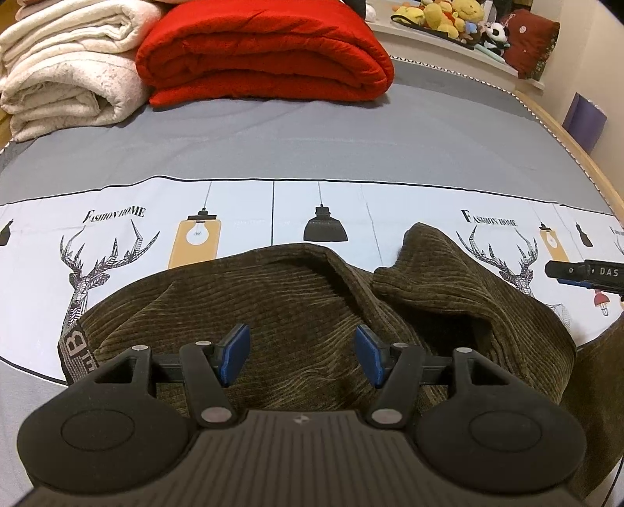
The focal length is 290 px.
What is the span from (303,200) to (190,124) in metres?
0.321

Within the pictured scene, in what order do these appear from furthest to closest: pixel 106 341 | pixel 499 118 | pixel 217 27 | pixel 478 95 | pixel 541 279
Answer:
pixel 478 95 → pixel 499 118 → pixel 217 27 → pixel 541 279 → pixel 106 341

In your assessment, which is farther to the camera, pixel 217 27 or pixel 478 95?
pixel 478 95

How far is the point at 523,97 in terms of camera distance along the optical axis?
88.3 cm

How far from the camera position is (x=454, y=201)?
0.432m

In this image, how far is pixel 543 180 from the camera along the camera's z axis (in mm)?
521

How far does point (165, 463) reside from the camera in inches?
1.63

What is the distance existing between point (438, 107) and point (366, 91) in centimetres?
25.4

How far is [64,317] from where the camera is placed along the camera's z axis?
0.882ft

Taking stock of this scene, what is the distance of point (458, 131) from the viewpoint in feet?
1.924

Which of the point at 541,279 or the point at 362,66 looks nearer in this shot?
the point at 541,279

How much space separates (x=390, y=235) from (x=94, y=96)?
2.321 ft

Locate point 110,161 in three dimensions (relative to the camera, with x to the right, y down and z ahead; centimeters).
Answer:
(-37.3, -19.3, 44.5)

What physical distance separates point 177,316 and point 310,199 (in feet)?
0.790

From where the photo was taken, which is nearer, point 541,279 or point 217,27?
point 541,279

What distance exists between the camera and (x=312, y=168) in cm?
44.9

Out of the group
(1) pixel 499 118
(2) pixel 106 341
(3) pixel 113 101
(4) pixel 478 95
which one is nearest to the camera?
(2) pixel 106 341

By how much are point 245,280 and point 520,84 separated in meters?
1.498

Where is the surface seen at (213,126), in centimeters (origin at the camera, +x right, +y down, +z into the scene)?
(-18.0, -27.0, 51.4)

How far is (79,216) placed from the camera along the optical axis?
0.363m

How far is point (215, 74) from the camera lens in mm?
524

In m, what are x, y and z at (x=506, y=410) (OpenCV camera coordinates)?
(0.051, 0.038, 0.053)

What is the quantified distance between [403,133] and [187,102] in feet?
1.633
